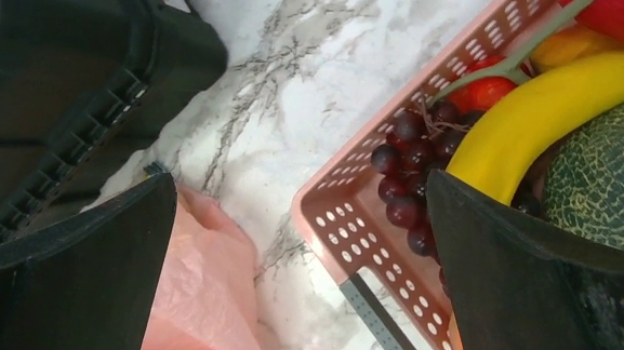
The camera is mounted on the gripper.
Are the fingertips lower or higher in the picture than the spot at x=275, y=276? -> higher
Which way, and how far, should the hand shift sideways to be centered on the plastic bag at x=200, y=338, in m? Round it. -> 0.09 to the left
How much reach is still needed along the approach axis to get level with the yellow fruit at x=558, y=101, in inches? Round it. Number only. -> 2
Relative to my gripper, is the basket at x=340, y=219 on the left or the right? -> right
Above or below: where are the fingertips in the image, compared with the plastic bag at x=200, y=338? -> above
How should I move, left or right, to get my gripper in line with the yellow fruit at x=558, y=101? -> right
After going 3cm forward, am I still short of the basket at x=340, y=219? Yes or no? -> yes
